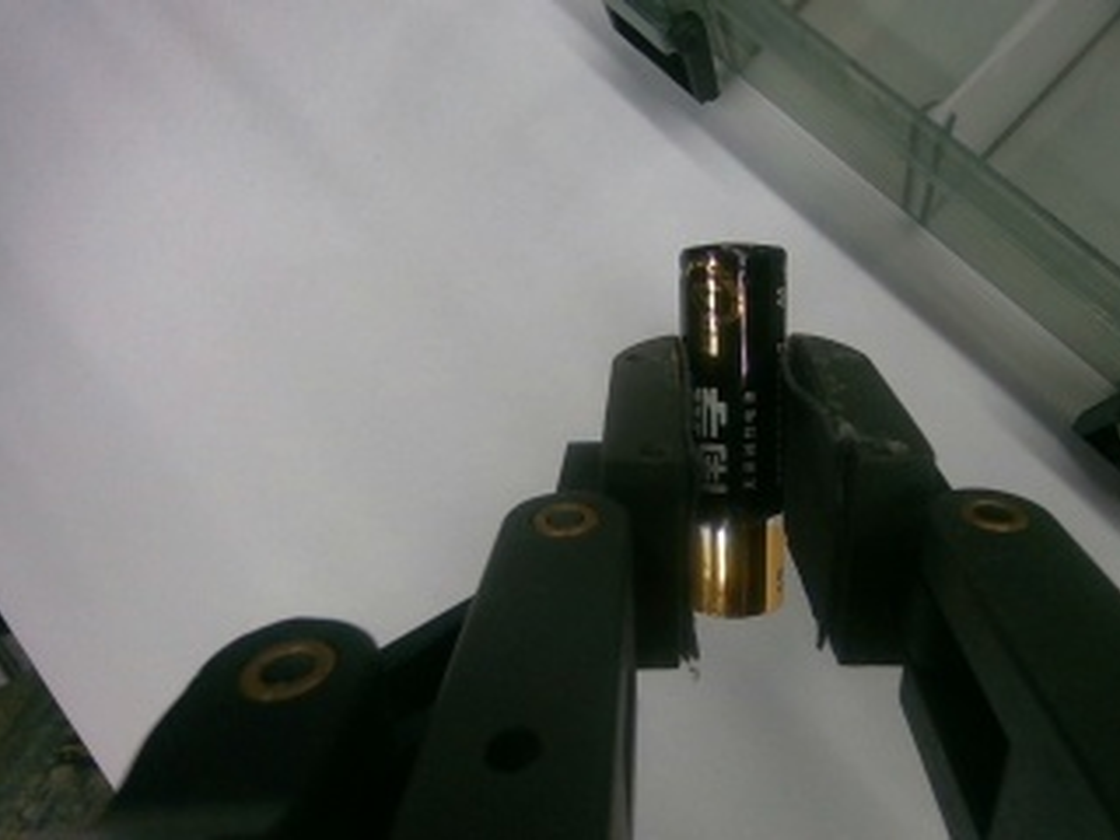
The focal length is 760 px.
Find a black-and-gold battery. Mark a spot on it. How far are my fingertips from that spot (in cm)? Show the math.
Where the fingertips would meet: at (737, 463), depth ≈ 11.2 cm
Black-and-gold battery: at (733, 274), depth ≈ 8.5 cm
Ahead = object depth − fingertip depth = 8.5 − 11.2 = -2.7 cm
Right of the fingertips ≈ -0.3 cm
Down from the fingertips ≈ -2.3 cm
Straight-line distance = √(ahead² + right² + down²) = √((-2.7)² + (-0.3)² + (-2.3)²) = 3.6 cm
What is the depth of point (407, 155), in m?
0.17
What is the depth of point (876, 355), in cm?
14.3
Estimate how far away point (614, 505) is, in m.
0.07
